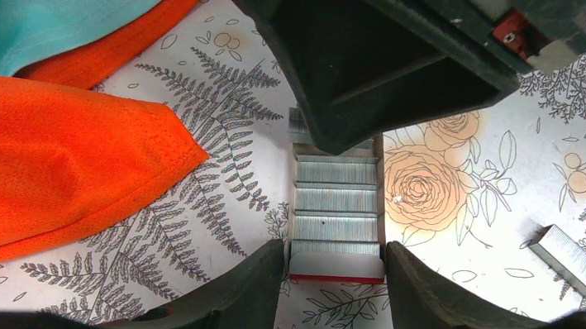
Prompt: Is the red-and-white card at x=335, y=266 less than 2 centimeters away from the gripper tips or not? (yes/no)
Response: Yes.

